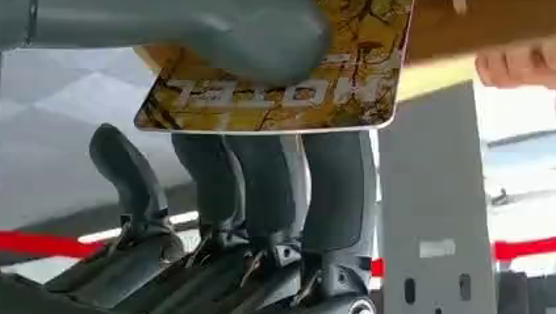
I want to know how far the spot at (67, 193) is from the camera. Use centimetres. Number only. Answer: 351.0
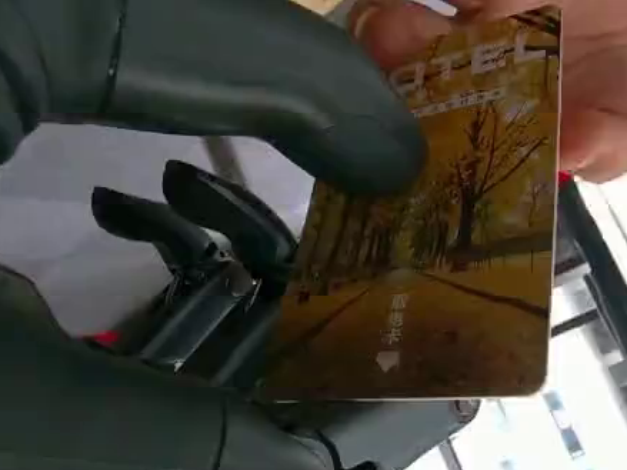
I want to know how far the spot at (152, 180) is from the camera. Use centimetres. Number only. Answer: 254.9
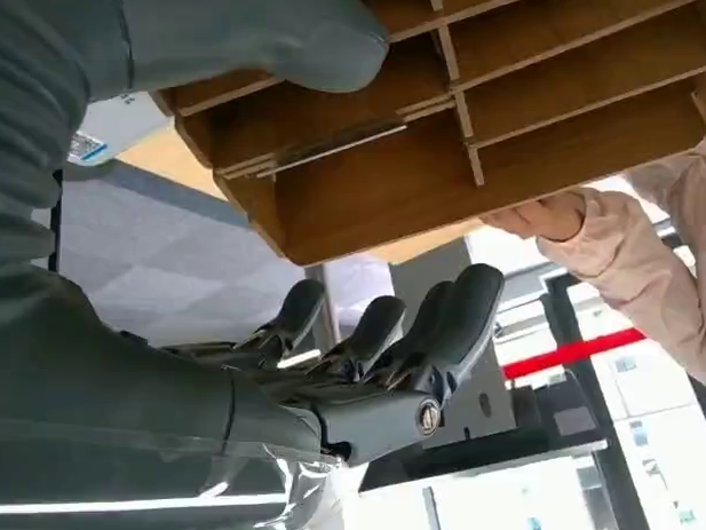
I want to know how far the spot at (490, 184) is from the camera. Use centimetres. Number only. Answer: 22.1
